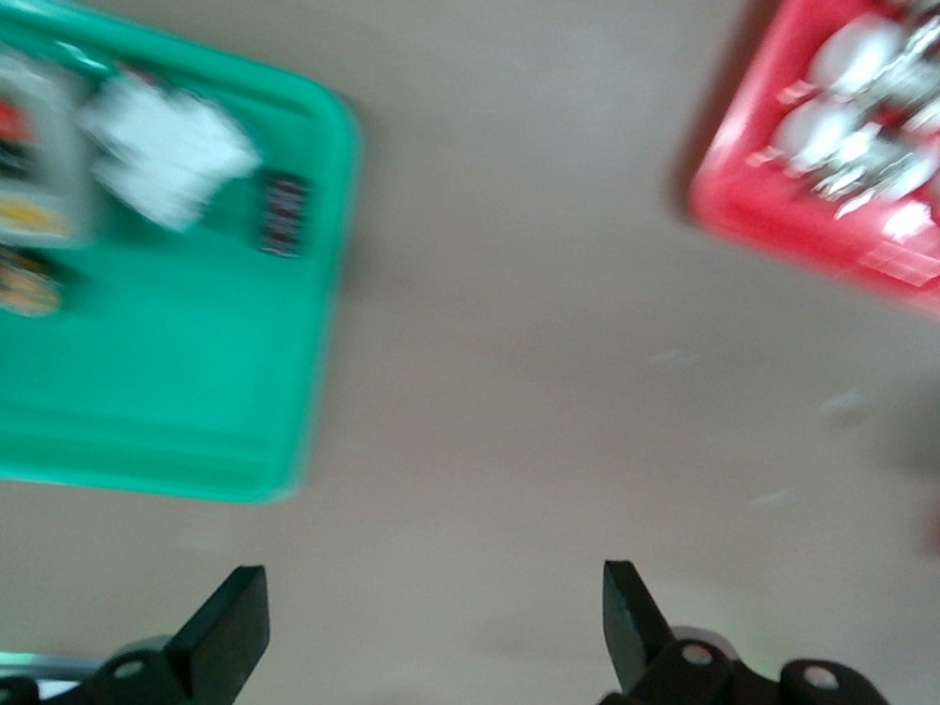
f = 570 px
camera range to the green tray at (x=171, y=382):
443 millimeters
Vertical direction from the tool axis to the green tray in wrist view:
up
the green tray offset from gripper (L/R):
228 millimeters to the left
